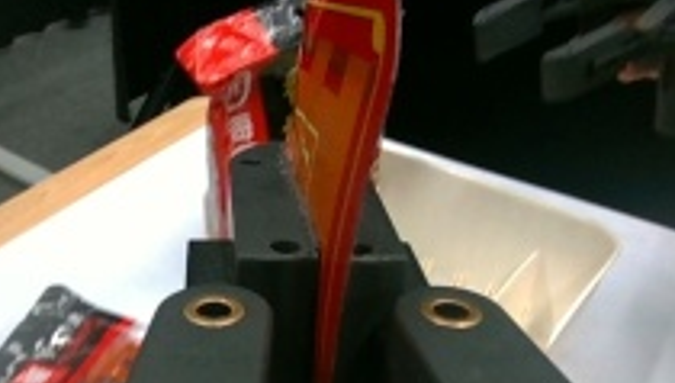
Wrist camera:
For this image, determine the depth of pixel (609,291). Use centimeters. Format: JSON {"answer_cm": 54}
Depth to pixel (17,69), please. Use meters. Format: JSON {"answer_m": 2.35}
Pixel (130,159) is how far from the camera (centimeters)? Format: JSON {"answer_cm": 68}
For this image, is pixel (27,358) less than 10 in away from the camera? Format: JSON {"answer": false}
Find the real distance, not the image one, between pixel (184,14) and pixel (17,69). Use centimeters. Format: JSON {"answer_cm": 110}
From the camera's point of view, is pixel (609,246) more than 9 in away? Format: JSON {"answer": true}
